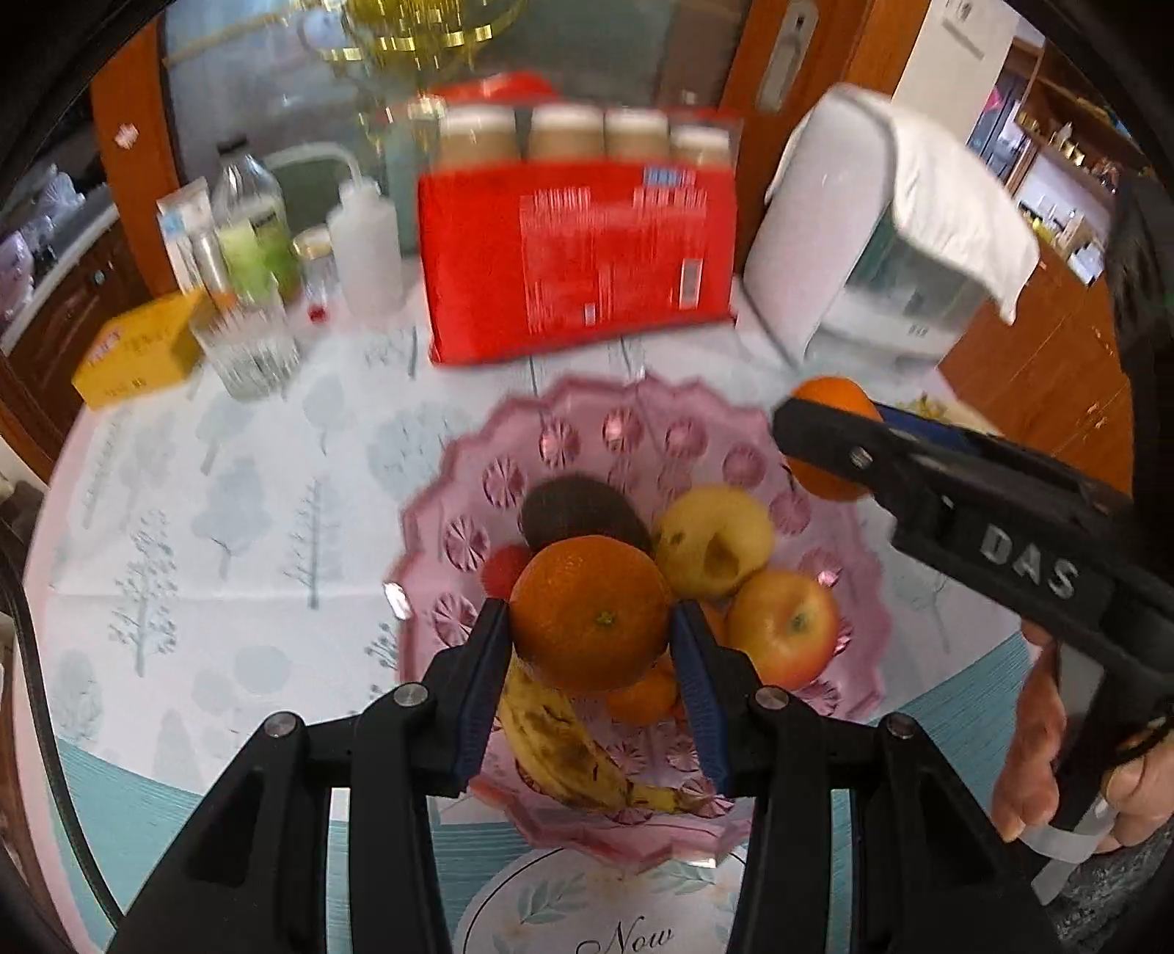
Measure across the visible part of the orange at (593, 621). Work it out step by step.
Physical size ≈ 4.3 cm
Endpoints: (583, 537), (602, 693)
Apparent size = √((602 − 583)² + (693 − 537)²) = 157 px
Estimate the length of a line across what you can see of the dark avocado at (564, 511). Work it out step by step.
Physical size ≈ 6.4 cm
Endpoints: (520, 511), (638, 513)
Apparent size = √((638 − 520)² + (513 − 511)²) = 118 px
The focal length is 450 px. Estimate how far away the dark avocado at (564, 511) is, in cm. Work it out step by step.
Depth = focal length × physical size / apparent size = 450 × 6.4 / 118 = 24.4 cm
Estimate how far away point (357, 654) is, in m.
0.232
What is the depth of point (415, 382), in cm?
33.7
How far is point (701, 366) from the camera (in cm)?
39.6
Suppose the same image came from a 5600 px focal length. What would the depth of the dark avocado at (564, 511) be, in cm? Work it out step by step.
Depth = focal length × physical size / apparent size = 5600 × 6.4 / 118 = 303.7 cm
